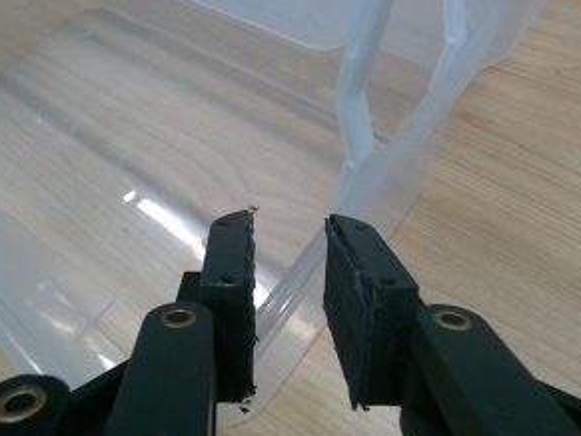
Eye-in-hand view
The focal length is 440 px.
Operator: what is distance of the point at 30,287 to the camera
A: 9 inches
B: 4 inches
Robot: A
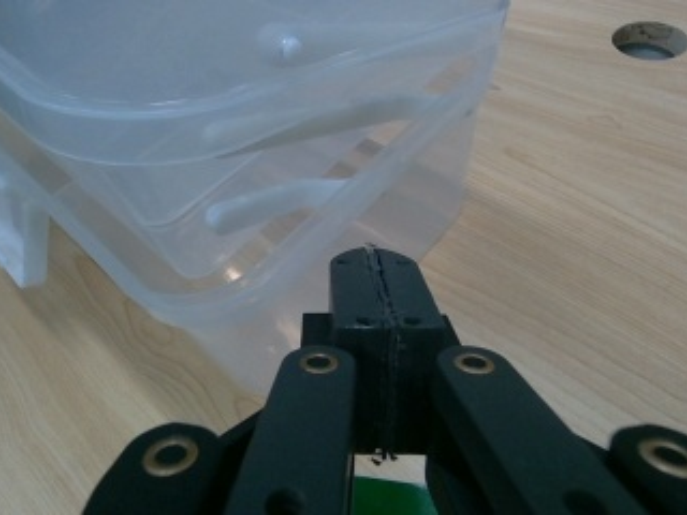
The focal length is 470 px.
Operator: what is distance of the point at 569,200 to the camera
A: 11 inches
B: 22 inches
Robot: A
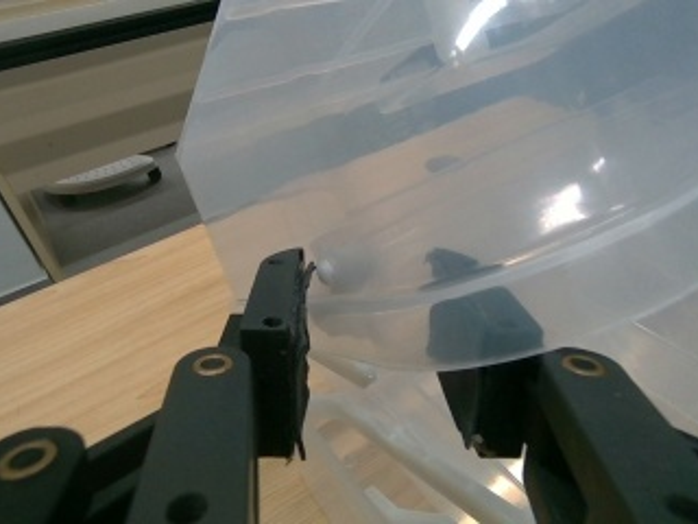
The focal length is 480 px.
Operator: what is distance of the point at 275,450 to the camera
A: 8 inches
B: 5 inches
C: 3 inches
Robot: C
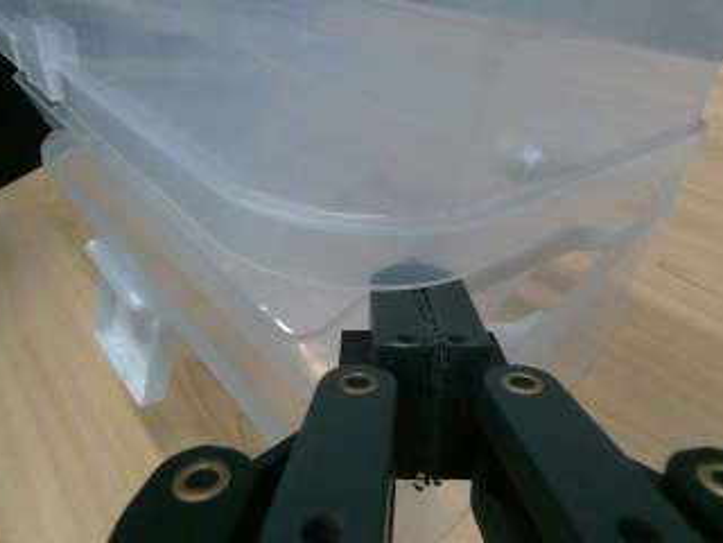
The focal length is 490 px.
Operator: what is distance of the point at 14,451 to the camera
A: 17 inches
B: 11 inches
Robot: B
